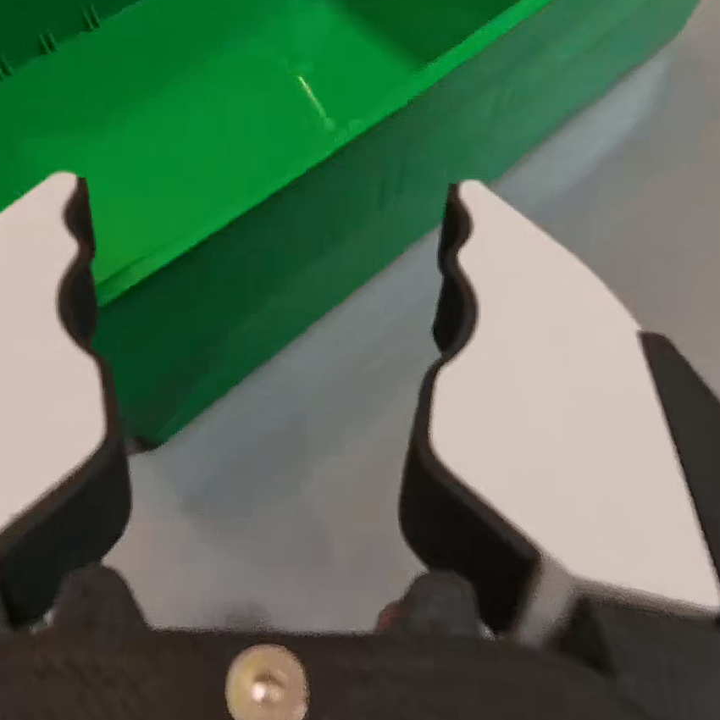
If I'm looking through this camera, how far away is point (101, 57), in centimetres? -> 27.4 centimetres.
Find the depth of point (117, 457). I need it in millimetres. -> 76 millimetres.
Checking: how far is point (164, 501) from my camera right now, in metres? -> 0.204 metres.
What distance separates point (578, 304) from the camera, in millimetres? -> 101 millimetres.
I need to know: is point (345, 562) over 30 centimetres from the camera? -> Nope.
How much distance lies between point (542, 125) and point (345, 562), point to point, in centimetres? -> 15.1 centimetres.
